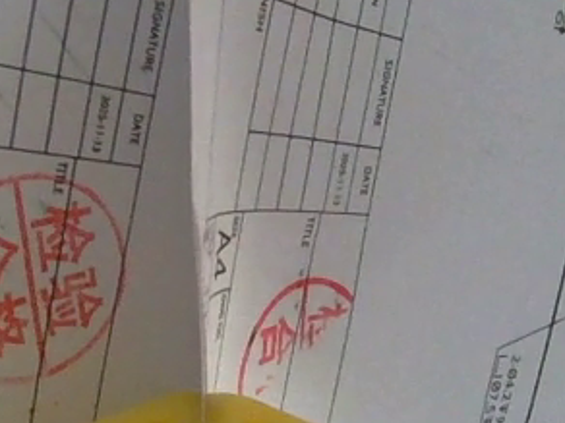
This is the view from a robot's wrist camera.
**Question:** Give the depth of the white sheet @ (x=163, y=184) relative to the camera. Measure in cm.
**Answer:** roughly 9.0 cm

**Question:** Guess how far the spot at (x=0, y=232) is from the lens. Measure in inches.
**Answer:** roughly 3.1 in

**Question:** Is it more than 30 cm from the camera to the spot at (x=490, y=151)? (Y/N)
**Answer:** N

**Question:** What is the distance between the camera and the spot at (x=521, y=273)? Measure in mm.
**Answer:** roughly 135 mm

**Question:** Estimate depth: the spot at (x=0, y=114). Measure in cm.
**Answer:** roughly 7.7 cm

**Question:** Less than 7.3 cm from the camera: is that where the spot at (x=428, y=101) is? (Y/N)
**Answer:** N

